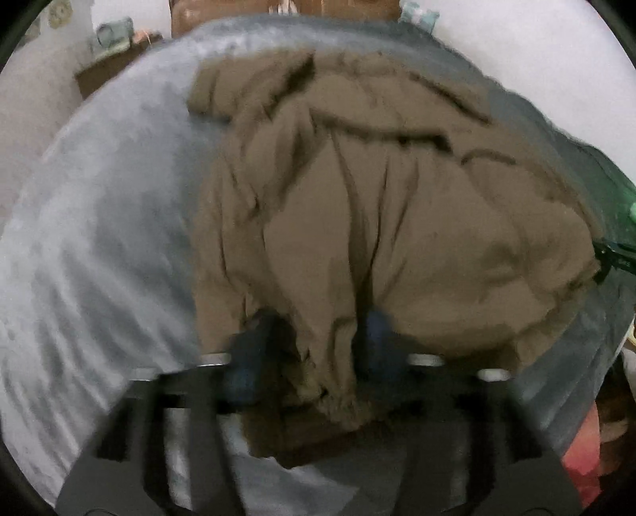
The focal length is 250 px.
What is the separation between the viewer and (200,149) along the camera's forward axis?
28.2 centimetres

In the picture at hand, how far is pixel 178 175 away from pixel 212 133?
99 millimetres

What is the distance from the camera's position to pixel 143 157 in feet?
0.88

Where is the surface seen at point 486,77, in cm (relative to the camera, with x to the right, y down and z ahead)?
(96.1, -100.3, 86.9)

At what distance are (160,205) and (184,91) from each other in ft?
1.19

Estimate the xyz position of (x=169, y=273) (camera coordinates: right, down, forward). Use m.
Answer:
(-0.134, 0.018, 0.190)

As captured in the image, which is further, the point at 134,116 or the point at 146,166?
the point at 134,116

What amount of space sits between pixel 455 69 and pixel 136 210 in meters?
1.35

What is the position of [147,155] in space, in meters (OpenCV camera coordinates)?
(-0.250, -0.143, 0.272)

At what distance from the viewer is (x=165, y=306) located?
6.92 inches

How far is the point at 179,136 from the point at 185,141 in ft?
0.08

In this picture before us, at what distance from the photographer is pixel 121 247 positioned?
0.20 metres

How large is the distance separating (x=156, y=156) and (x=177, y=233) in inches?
6.22

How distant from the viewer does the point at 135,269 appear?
0.611ft

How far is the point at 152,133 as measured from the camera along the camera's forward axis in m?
0.30

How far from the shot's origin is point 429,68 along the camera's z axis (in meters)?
0.70

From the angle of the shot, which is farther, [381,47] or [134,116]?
[381,47]

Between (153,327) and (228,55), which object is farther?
(228,55)

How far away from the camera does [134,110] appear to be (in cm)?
35.2

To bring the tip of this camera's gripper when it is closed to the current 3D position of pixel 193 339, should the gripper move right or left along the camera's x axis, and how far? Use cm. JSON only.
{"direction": "left", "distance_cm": 9.8}

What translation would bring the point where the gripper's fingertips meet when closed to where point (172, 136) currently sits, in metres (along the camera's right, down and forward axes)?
(-0.226, -0.216, 0.168)

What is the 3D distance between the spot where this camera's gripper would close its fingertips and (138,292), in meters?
0.17

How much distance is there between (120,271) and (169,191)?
106 millimetres

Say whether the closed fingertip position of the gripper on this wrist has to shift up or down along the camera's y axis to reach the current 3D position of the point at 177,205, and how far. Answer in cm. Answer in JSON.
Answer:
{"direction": "up", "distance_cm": 8.6}

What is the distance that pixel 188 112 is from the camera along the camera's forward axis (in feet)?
1.12

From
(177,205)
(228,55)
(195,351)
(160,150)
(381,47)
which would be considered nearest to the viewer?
(195,351)

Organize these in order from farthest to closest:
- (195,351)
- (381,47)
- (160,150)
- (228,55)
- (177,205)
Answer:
1. (381,47)
2. (228,55)
3. (160,150)
4. (177,205)
5. (195,351)
